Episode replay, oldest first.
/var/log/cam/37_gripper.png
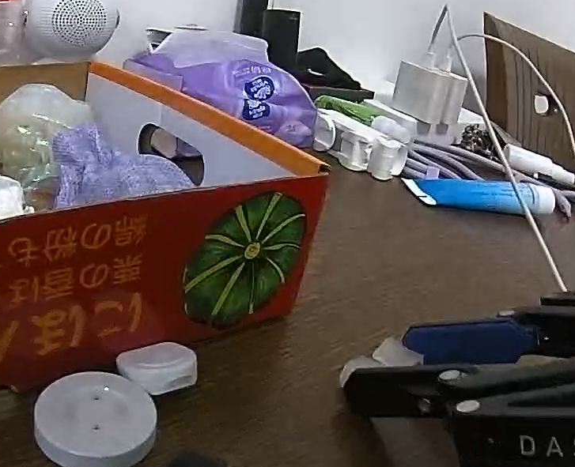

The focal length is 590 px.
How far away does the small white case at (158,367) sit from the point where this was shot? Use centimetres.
19.7
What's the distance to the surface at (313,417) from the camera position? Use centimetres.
21.1
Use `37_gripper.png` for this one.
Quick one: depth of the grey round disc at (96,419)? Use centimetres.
17.1
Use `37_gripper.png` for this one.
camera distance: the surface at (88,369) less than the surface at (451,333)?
Yep.
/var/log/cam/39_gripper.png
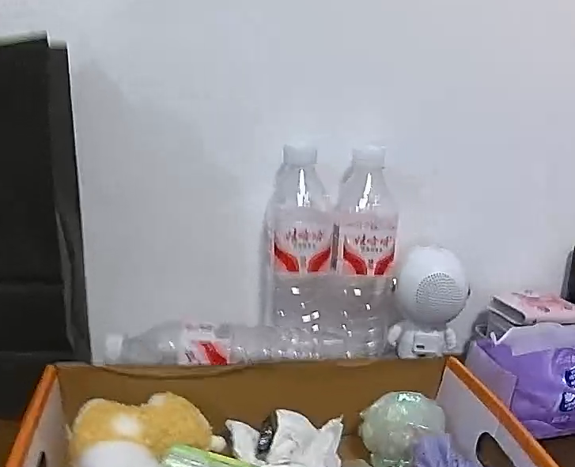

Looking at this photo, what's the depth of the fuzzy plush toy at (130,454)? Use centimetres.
34.2
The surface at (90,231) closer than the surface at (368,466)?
Nope.
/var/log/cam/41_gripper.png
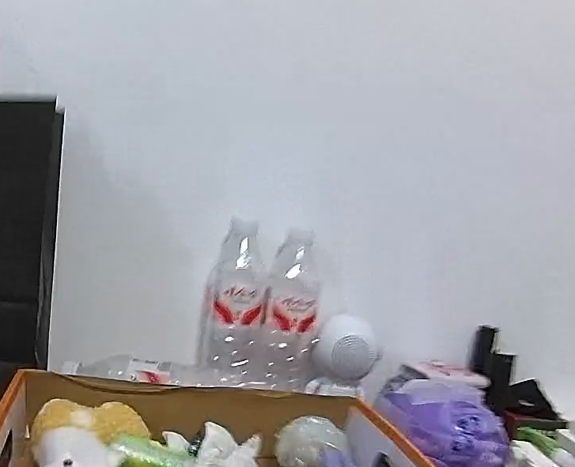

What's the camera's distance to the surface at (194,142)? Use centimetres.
67.2
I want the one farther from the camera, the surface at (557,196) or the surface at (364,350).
surface at (557,196)
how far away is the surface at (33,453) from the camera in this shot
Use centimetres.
40.5
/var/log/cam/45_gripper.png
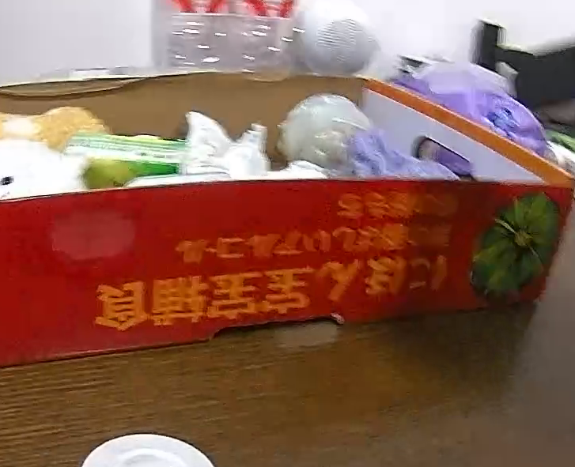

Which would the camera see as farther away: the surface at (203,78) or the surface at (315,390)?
surface at (203,78)
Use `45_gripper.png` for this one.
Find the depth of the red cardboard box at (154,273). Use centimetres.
20.7
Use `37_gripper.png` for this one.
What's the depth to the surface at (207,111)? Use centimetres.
29.5
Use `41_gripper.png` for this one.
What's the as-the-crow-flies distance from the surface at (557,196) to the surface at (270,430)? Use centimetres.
56.8
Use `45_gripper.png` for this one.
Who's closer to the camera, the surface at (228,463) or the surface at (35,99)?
surface at (228,463)
